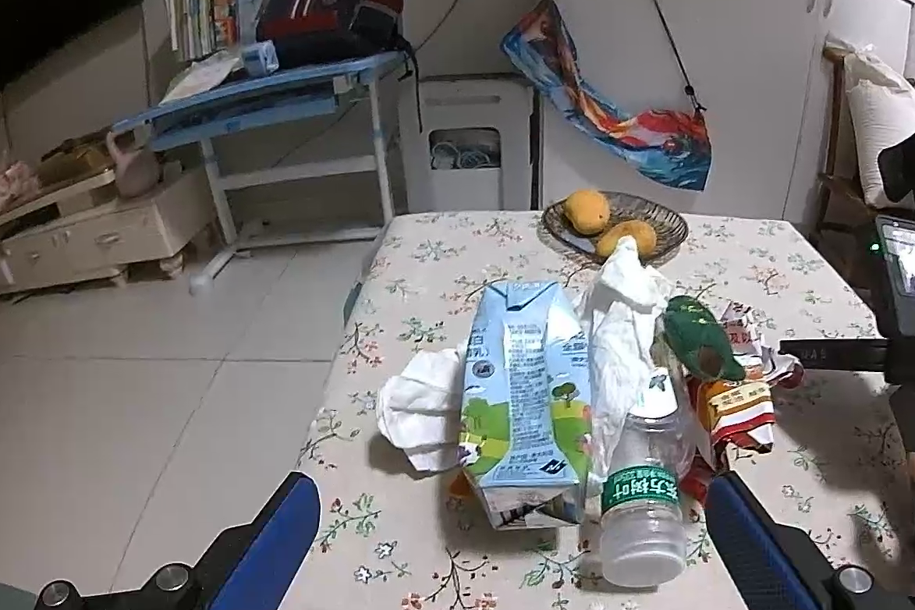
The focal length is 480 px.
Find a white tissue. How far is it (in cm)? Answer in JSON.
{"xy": [419, 403], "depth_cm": 27.3}
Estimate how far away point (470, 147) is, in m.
1.235
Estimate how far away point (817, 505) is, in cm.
23.4
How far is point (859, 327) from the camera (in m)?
0.365
